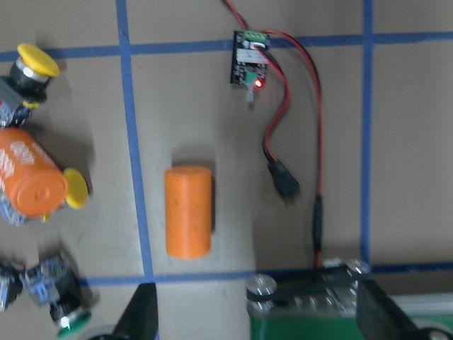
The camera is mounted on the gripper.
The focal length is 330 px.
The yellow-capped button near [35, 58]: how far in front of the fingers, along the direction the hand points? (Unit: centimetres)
15 centimetres
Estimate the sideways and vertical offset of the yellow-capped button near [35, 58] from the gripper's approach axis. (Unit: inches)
7 inches left, 6 inches up
